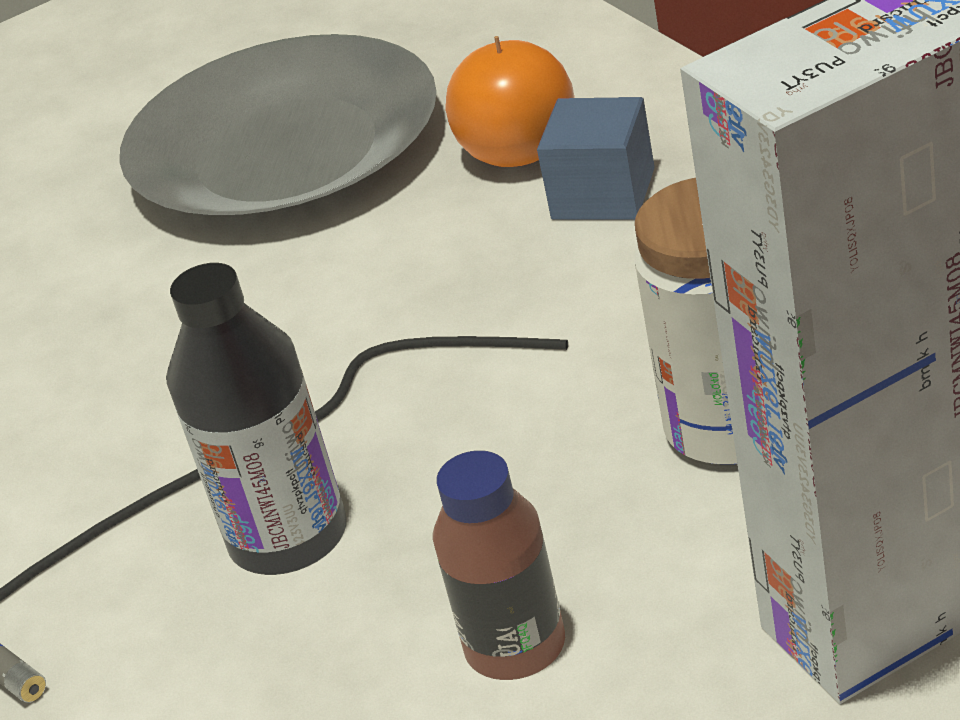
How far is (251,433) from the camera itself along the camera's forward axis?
91.5cm

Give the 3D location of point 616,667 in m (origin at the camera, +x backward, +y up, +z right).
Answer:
(-0.884, -0.132, 0.058)

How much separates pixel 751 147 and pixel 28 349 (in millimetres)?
574

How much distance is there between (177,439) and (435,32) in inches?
15.68

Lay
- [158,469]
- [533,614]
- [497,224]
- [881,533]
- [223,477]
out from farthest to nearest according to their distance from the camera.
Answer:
[497,224] → [158,469] → [223,477] → [533,614] → [881,533]

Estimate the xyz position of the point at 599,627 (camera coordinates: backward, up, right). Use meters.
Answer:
(-0.904, -0.117, 0.052)

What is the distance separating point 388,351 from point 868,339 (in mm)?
388

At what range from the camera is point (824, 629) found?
824 mm

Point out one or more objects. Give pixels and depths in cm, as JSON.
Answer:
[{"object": "block", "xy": [596, 158], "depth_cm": 111.6}]

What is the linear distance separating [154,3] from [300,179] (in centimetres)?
29.0

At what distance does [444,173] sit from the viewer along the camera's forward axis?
1210 millimetres

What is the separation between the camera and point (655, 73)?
1252 mm

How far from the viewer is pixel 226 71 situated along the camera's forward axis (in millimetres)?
1312

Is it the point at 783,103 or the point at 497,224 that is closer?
the point at 783,103

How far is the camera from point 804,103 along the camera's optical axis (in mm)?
681

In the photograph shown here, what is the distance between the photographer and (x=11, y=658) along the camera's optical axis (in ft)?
3.08

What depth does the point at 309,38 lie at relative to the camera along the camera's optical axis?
1.32m

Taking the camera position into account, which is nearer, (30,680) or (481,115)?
(30,680)
